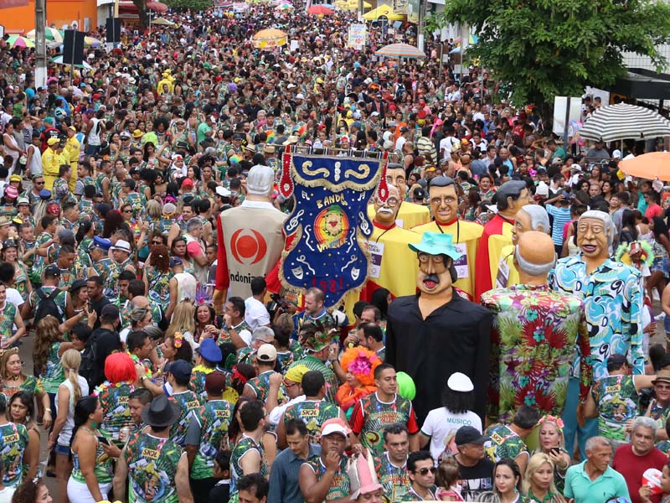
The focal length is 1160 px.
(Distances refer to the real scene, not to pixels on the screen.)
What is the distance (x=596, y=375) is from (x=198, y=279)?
458cm

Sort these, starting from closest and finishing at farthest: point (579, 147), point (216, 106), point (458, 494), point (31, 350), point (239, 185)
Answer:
1. point (458, 494)
2. point (31, 350)
3. point (239, 185)
4. point (579, 147)
5. point (216, 106)

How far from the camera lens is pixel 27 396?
7578 millimetres

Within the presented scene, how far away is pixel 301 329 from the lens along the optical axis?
320 inches

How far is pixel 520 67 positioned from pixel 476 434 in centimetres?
1891

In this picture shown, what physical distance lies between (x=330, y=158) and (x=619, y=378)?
122 inches

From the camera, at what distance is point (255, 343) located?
8.16 metres

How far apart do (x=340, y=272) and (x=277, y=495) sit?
347 cm

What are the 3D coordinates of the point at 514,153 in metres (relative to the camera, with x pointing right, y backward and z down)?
(2.88, -18.55, -1.56)

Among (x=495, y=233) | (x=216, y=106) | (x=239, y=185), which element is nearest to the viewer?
(x=495, y=233)

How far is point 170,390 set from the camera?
308 inches

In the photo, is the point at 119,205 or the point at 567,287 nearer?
the point at 567,287

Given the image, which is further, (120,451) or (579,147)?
(579,147)

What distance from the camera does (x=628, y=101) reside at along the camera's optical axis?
24.7 meters

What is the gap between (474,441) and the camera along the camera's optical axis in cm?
624

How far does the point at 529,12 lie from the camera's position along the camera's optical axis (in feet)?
77.5

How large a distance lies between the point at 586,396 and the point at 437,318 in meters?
1.31

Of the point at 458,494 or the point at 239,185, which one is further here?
the point at 239,185

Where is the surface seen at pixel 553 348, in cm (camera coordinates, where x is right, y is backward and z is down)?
(138, -730, 61)

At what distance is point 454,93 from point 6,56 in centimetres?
1419

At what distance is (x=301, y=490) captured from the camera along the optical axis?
6.34 m

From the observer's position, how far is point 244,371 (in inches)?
306

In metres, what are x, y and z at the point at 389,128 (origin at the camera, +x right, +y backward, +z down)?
(1.12, -23.62, -2.51)
